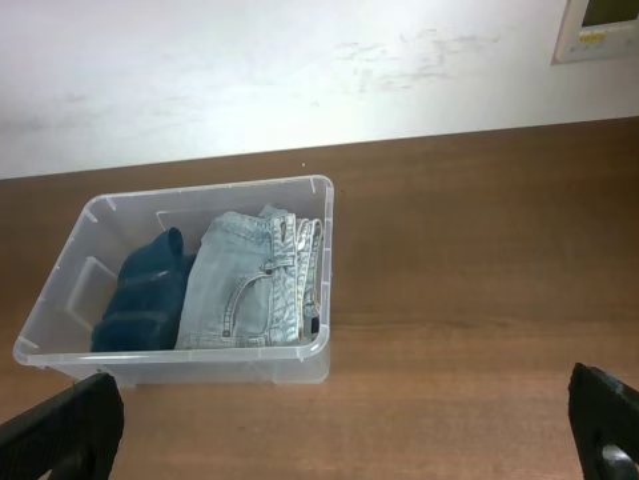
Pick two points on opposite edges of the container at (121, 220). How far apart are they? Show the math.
Physical span ≈ 28.4 cm
Opposite edges: (172, 190), (175, 382)
Span in pixels = sqrt((175 - 172)^2 + (382 - 190)^2) = 192 px
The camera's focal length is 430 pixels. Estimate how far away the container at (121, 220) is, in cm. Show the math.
Distance from the camera = focal length * physical span / span in pixels = 430 * 28.4 / 192 = 63.6 cm
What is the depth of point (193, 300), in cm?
57.9
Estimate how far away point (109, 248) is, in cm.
68.8
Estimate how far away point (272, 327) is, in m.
0.529
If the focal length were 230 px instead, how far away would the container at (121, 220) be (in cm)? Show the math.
Distance from the camera = focal length * physical span / span in pixels = 230 * 28.4 / 192 = 34.0 cm
